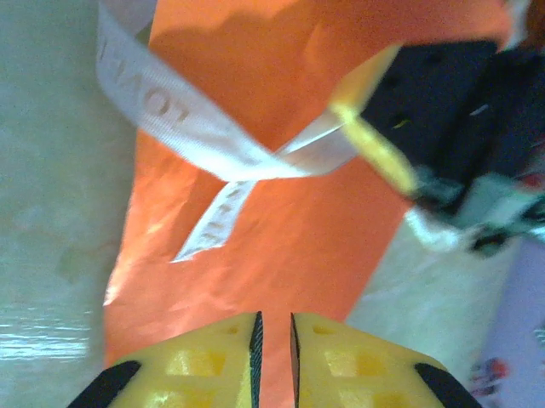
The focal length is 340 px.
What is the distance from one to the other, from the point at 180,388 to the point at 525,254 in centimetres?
73.1

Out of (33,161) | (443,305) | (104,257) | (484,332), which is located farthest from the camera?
(484,332)

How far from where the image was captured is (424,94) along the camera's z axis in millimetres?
128

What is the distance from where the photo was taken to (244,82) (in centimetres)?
17.1

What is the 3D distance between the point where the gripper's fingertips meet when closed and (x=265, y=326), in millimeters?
144

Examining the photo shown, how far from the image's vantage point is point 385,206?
0.881 feet

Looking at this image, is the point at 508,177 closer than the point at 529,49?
Yes

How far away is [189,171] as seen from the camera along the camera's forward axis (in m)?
0.162

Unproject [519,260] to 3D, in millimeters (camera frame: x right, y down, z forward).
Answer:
(456, 105, 612)

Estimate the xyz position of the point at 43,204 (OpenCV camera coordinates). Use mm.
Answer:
(-107, 0, 155)

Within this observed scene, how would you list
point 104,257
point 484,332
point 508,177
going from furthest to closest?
point 484,332 → point 104,257 → point 508,177

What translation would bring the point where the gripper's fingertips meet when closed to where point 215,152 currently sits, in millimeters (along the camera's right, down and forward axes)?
(-28, -54, 63)

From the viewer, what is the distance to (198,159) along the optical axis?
15.8 centimetres

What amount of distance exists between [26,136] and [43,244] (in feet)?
0.166

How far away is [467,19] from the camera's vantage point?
0.238m

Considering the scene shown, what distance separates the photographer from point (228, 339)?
73 mm

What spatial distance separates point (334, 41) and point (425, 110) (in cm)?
9.1

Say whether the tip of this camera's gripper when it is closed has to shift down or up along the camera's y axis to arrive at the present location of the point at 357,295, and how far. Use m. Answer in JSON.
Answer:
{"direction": "down", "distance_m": 0.048}

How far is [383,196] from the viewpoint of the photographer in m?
0.262

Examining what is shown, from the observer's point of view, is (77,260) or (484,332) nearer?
(77,260)

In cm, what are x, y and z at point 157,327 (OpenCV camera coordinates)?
(-6.3, 6.9, 18.4)

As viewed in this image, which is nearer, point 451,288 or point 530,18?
point 530,18

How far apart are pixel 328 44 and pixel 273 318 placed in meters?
0.178

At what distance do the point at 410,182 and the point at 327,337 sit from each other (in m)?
0.089

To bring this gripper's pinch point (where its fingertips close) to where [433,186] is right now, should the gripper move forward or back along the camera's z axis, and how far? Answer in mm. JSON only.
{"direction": "forward", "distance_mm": 33}

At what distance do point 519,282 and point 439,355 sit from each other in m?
0.258

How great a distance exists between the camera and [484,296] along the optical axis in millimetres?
533
